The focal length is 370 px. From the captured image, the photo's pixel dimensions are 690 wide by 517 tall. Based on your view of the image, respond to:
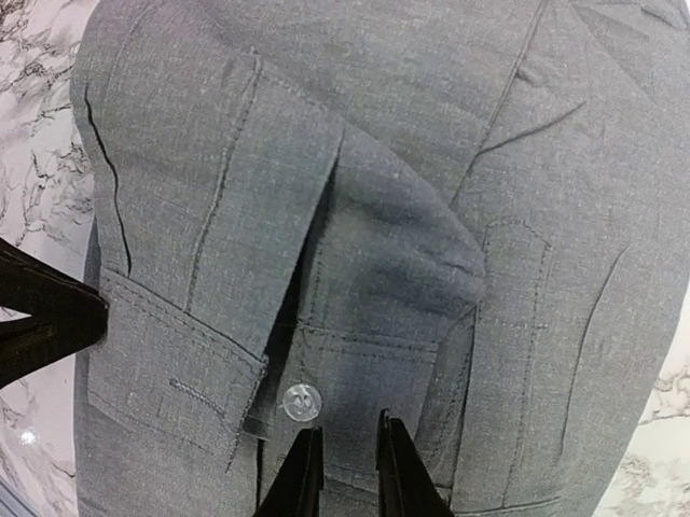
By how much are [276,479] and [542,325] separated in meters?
0.09

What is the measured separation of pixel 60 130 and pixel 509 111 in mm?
223

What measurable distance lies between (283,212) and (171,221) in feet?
0.11

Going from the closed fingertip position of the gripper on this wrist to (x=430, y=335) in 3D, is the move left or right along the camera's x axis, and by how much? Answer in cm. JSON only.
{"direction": "right", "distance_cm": 2.7}

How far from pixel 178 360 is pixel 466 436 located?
0.09 meters

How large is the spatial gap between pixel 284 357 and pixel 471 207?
76mm

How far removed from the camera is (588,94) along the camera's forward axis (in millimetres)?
107

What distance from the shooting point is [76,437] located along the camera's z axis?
142 millimetres

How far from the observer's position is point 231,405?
0.10 meters

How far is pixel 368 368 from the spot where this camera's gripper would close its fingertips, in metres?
0.02

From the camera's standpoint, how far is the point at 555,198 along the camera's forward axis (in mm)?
110

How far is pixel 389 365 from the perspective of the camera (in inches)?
4.17

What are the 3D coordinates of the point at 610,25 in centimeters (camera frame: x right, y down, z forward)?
(11.5, -9.7, 10.5)

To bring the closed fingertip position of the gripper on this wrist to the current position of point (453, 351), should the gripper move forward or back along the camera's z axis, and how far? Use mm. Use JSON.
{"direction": "forward", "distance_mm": 20}

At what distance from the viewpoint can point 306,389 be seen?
0.11 meters

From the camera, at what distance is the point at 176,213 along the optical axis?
3.90 inches

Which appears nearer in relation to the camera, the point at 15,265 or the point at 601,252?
the point at 15,265

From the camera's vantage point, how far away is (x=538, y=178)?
11.1cm

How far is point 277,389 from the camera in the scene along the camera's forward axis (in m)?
0.11

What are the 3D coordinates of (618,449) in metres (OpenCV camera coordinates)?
(0.111, 0.076, 0.102)

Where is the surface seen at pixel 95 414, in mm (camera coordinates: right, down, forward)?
(-115, 76, 141)

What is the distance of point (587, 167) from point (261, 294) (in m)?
0.12

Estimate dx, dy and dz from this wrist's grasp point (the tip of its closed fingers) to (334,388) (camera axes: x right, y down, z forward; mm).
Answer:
(-2, -13, 12)

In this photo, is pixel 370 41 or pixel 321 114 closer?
pixel 321 114
